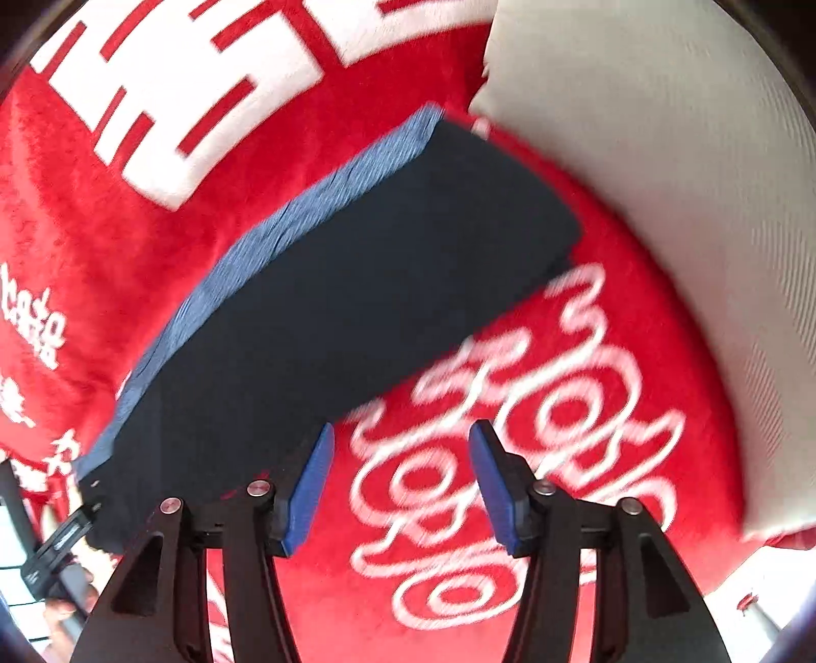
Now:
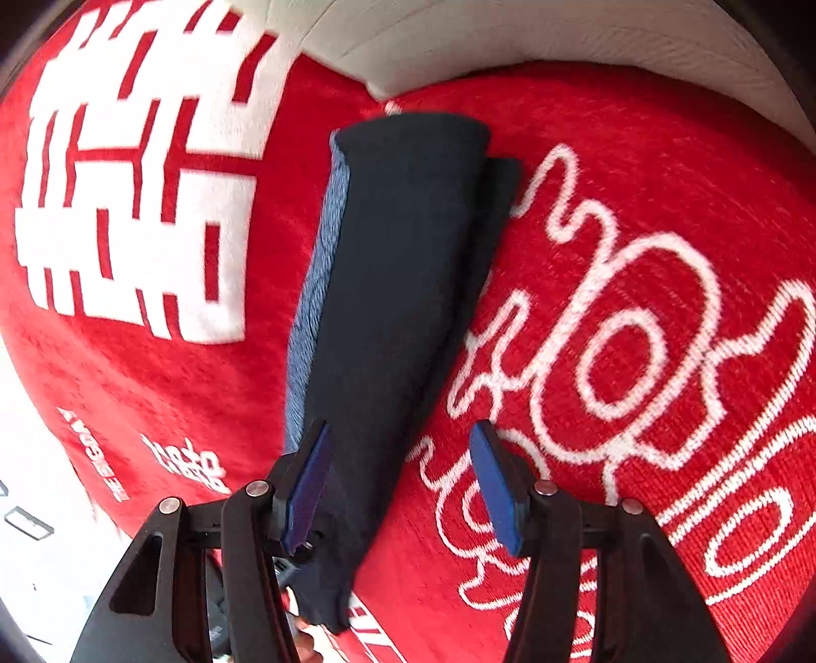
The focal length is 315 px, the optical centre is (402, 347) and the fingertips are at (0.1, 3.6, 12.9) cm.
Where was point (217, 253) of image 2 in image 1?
[227, 111]
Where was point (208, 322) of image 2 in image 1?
[161, 173]
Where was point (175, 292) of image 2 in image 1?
[154, 119]
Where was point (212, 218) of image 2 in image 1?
[256, 77]
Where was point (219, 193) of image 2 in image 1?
[286, 61]
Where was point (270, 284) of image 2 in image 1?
[242, 174]
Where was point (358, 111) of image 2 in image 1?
[444, 101]
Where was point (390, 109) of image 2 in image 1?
[479, 127]
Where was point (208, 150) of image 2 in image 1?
[318, 19]
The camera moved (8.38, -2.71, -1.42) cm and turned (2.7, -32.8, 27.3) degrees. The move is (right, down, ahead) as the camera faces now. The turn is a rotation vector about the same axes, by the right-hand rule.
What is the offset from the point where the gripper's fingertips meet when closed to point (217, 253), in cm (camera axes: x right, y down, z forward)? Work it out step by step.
Match in image 1: (227, 111)
Lens distortion: too large to triangulate
Estimated depth: about 24.3 cm
Right of the camera: about -17.0 cm
Down from the camera: about -8.6 cm
Offset = (right, down, depth) - fingertips = (-17.0, -8.6, 24.3) - (0.1, 3.6, 12.9) = (-17.1, -12.2, 11.4) cm
Between the fingers? no
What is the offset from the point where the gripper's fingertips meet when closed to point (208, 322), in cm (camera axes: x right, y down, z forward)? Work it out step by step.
Match in image 1: (161, 173)
Lens distortion: too large to triangulate
Estimated depth: about 27.8 cm
Right of the camera: about -19.8 cm
Down from the camera: about -2.5 cm
Offset = (right, down, depth) - fingertips = (-19.8, -2.5, 27.8) - (0.1, 3.6, 12.9) = (-19.9, -6.1, 14.9) cm
Between the fingers? no
